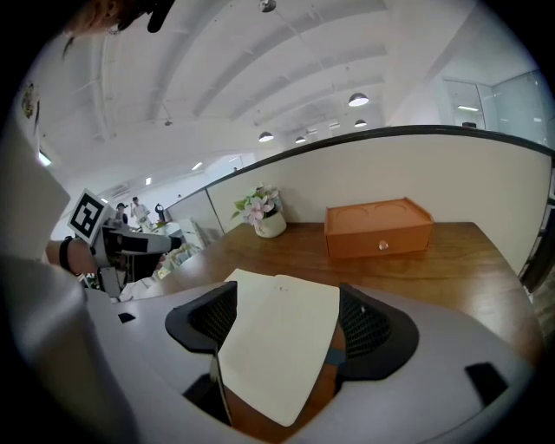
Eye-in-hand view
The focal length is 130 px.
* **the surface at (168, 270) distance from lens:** 735 millimeters.
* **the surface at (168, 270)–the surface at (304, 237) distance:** 1022 millimeters.
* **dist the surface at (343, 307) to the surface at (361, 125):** 5659 millimeters.
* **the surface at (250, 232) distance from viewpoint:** 561 millimeters.
